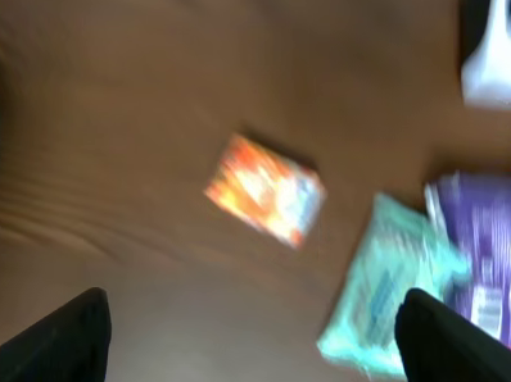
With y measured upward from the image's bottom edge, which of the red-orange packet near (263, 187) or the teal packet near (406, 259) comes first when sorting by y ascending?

the teal packet

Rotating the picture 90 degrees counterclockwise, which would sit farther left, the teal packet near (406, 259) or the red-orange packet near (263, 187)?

the red-orange packet

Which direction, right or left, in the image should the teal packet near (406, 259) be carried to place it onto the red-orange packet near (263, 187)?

left

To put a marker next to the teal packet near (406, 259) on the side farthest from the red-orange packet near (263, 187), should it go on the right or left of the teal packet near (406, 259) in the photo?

right

